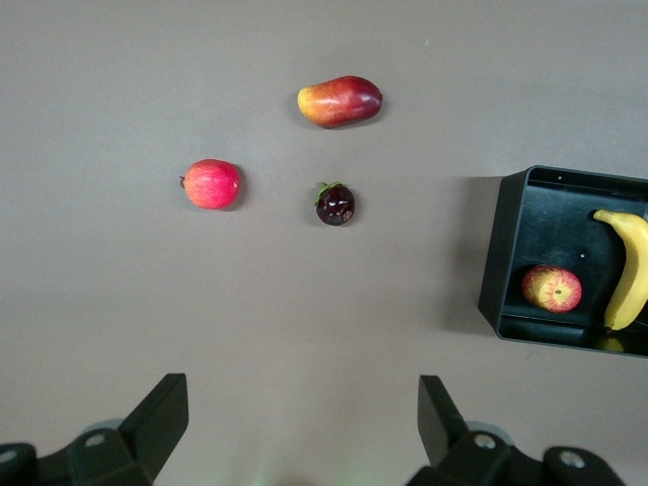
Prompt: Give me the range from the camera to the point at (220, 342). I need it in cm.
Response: 66 centimetres

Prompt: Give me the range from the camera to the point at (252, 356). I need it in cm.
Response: 67 centimetres

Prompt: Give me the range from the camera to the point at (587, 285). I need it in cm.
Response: 63 centimetres

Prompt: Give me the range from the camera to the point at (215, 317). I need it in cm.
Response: 66 centimetres

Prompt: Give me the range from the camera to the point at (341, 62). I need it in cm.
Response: 59 centimetres

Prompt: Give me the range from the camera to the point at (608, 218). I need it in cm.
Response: 60 centimetres

